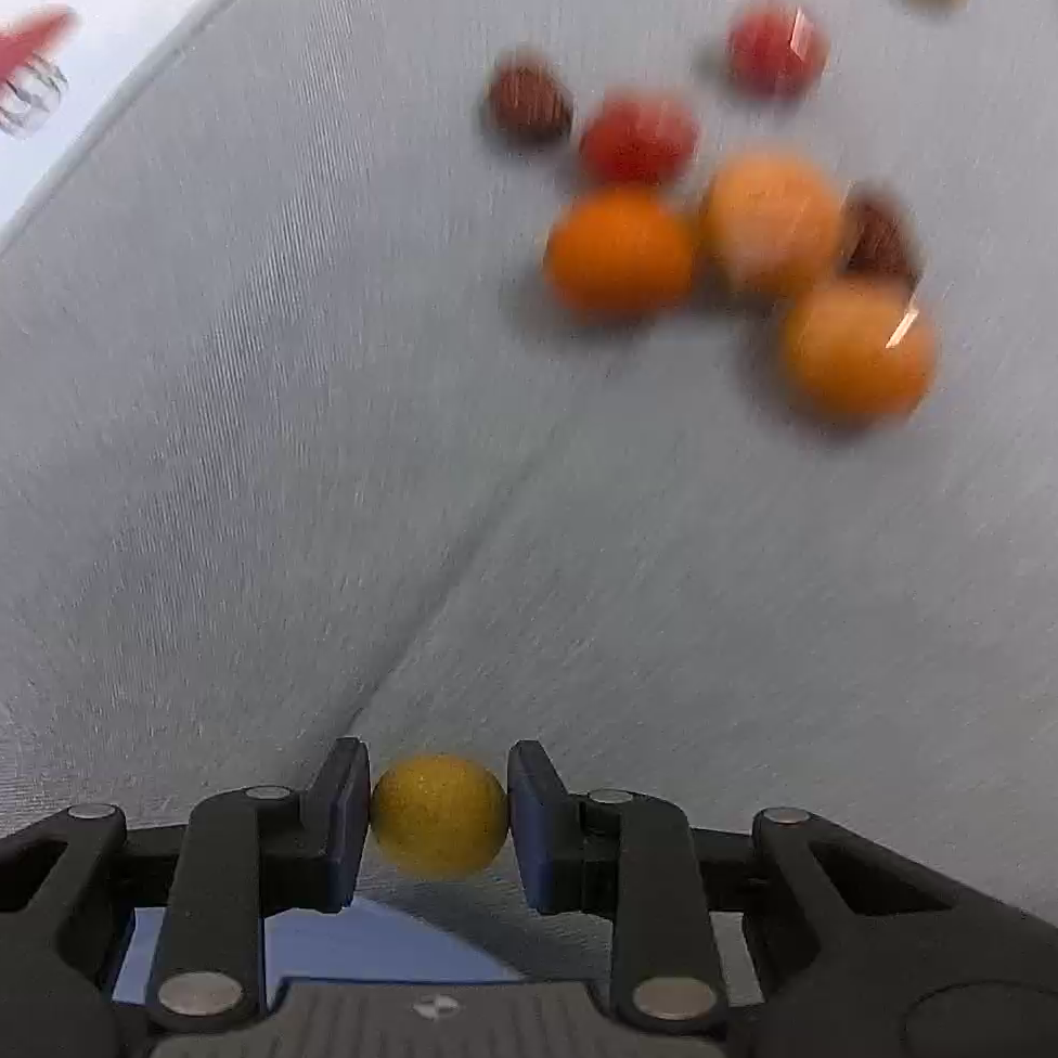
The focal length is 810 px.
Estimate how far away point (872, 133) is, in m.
0.194
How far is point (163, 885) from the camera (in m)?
0.093
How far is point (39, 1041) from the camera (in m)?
0.050
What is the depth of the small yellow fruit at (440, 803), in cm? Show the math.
Actual size: about 2.2 cm
Opposite edges: (440, 753), (440, 879)
Size in pixels = 879 - 753 = 126 px
Distance from the camera = focal length * actual size / size in pixels = 810 * 2.2 / 126 = 14.1 cm
